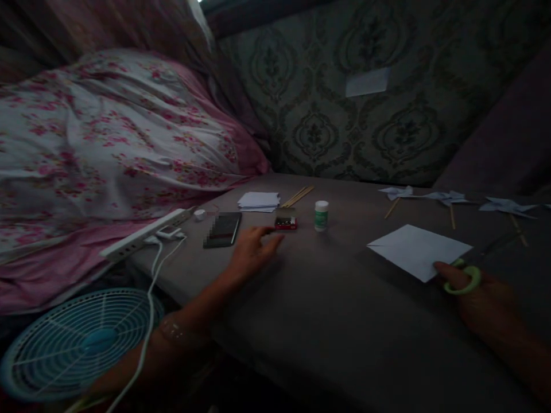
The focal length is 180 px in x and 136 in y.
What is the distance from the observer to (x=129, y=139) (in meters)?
0.563

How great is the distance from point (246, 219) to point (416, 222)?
0.442 meters

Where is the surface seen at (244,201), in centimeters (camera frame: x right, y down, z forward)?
(-10.0, -2.0, 60.5)

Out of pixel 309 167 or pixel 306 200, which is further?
pixel 309 167

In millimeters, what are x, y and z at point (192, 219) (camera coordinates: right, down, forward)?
(-245, 52, 557)

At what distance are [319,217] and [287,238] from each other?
0.101 metres

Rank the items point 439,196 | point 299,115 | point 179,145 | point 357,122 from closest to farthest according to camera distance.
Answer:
point 439,196 < point 179,145 < point 357,122 < point 299,115

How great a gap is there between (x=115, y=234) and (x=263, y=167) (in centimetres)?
63.5

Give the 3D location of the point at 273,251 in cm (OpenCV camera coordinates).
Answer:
(-0.2, 10.6, 32.1)

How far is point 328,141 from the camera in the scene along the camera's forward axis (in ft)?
2.623

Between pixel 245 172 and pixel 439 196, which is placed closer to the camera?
pixel 439 196

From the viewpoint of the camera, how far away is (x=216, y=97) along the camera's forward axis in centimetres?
77.3

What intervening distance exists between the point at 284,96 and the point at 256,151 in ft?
0.997

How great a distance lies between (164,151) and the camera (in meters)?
0.627

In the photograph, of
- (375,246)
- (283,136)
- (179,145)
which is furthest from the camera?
(283,136)

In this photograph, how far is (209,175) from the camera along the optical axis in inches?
26.38

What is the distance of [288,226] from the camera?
46.0 centimetres

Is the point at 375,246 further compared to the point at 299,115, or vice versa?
the point at 299,115

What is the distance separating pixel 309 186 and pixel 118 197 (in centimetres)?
59.2

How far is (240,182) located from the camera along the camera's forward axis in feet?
2.604

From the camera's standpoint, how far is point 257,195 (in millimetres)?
642

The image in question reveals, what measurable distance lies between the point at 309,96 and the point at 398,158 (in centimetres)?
47.4

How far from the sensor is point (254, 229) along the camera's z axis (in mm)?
348
